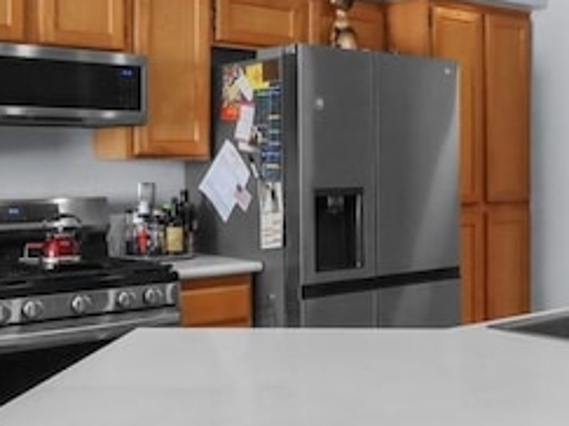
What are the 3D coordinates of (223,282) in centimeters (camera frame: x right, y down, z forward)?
(-22, 26, 373)

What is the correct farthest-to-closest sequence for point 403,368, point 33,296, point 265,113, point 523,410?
point 265,113
point 33,296
point 403,368
point 523,410

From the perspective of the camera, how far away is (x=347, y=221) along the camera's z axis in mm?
3861

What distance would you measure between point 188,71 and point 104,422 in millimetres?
2766

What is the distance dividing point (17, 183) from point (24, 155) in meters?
0.11

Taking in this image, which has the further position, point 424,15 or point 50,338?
point 424,15

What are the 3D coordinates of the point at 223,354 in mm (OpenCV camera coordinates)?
(-103, 246, 1740)

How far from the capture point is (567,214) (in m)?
4.68

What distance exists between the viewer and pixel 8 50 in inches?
135

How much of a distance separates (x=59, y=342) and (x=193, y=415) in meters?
1.95

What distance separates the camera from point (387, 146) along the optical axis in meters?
3.94

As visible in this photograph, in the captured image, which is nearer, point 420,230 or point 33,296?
point 33,296

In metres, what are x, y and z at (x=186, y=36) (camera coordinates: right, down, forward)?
(-0.37, -0.69, 3.94)

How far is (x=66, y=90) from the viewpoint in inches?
140

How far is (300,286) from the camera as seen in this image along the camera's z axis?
3646 millimetres

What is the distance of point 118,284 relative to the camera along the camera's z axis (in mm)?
3336

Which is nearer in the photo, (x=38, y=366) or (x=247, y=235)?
(x=38, y=366)

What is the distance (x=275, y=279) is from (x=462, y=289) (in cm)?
111

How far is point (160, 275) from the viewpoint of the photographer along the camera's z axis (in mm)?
3426

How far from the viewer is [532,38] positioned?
15.8 feet

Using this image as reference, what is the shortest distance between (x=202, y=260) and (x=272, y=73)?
0.76 metres

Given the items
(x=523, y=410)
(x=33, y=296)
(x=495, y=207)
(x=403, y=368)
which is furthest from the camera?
(x=495, y=207)

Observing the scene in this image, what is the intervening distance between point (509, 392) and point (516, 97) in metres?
3.47
